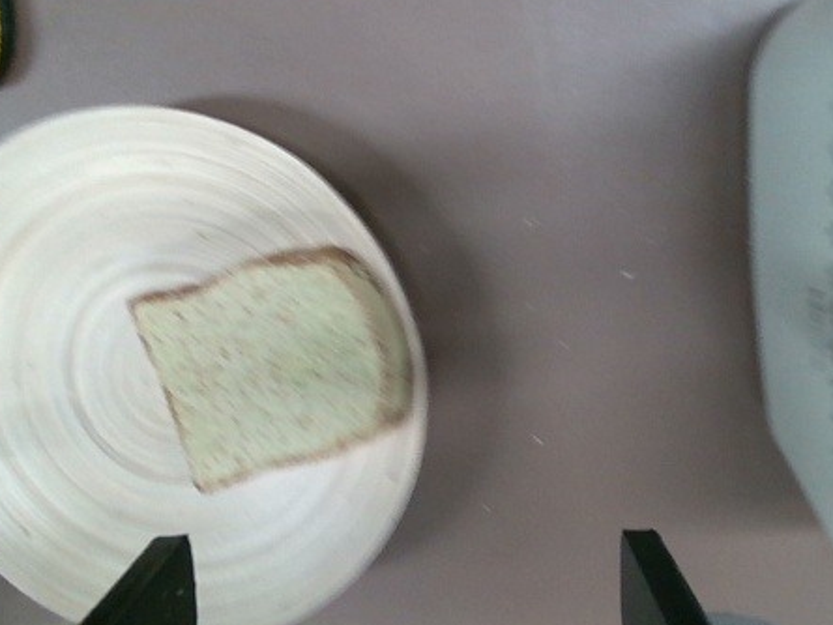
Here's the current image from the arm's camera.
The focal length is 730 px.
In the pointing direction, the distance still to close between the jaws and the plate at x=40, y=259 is 27.6 centimetres.
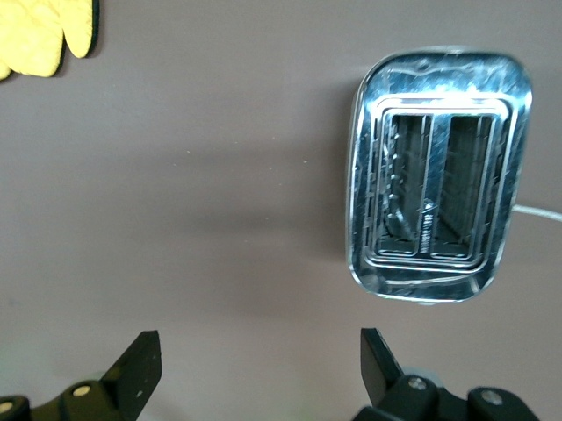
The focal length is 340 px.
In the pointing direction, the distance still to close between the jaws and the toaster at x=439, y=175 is 16.3 centimetres.
